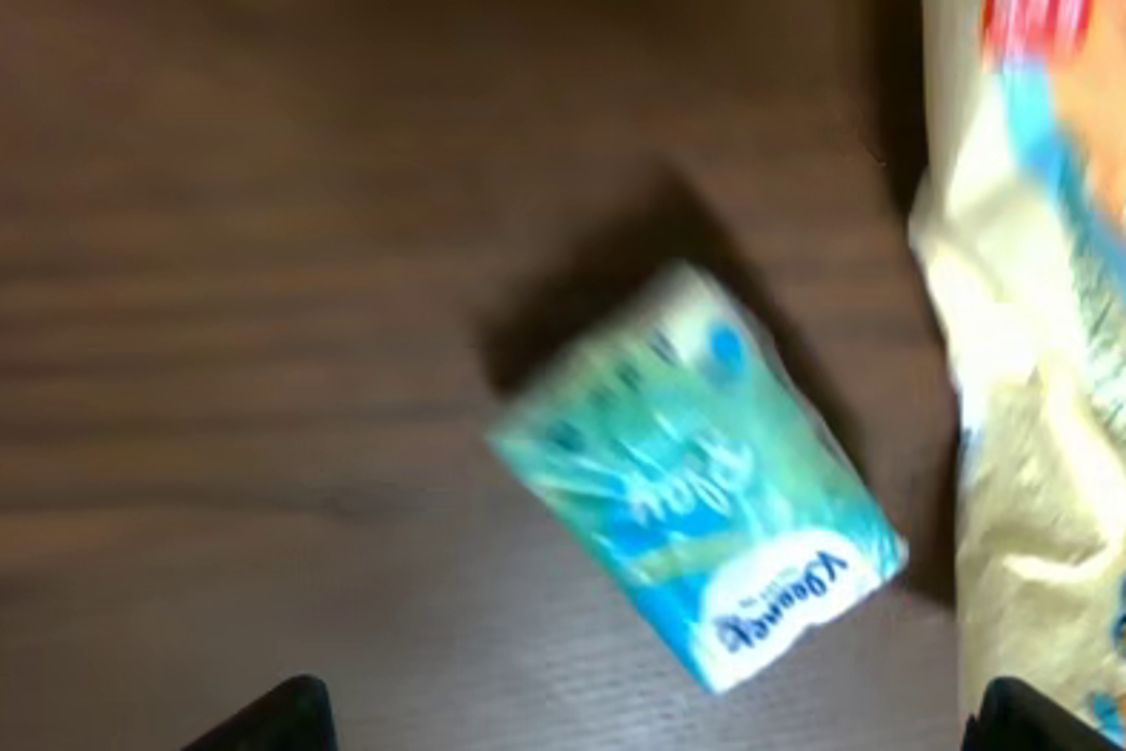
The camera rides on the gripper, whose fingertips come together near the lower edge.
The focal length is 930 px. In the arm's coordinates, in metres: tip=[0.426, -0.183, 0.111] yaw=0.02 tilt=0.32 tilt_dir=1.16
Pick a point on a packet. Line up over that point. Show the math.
Packet: at (667, 444)
Going straight down, the gripper lands at: (580, 515)
Gap right in the image ≈ 0.015 m
Gap up in the image ≈ 0.015 m
Image right, in the arm's axes = (cos(yaw), sin(yaw)) = (cos(0.02), sin(0.02)) = (1.000, 0.020)
Image up, in the arm's axes = (-sin(yaw), cos(yaw)) = (-0.020, 1.000)
Move = gap right × image right + gap up × image up = 0.015 × (1.000, 0.020) + 0.015 × (-0.020, 1.000) = (0.015, 0.015) m
New position = tip + move = (0.426, -0.183) + (0.015, 0.015) = (0.441, -0.168) m
Length of the move = √(0.015² + 0.015²) = 0.021 m
Lined up before the move (within 0.02 m)? 0.021 ≥ 0.02, so no
